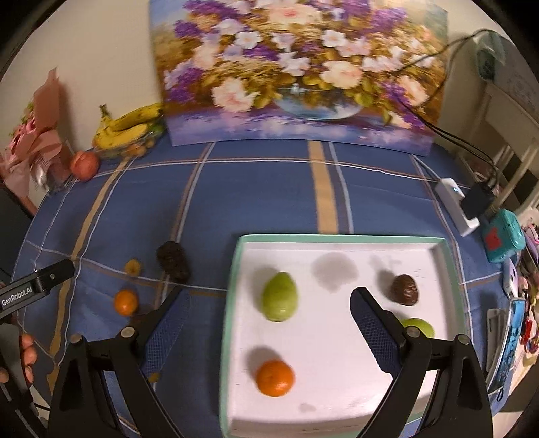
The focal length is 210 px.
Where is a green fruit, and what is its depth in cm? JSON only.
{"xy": [279, 297], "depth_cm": 19.3}
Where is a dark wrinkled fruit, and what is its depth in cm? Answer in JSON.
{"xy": [405, 292], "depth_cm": 19.4}
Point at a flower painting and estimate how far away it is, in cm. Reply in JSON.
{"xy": [326, 70], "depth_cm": 27.6}
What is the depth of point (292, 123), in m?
0.361
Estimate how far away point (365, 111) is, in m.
0.321
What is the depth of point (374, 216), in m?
0.276
